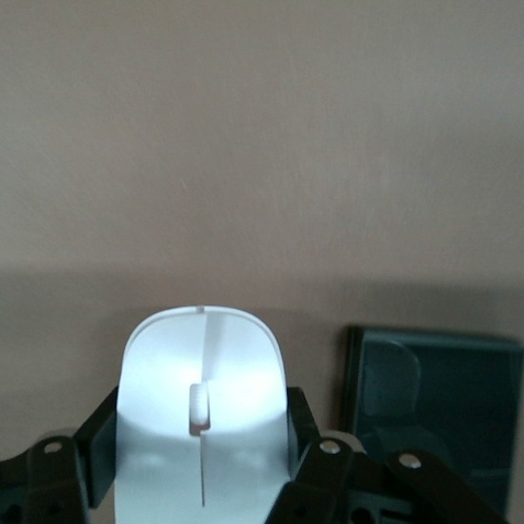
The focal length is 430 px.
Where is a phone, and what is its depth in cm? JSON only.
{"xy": [434, 413], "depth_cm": 16.5}
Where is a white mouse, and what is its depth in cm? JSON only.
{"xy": [200, 426], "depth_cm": 13.7}
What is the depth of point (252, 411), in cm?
13.8
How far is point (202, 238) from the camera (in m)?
0.172
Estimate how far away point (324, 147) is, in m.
0.174
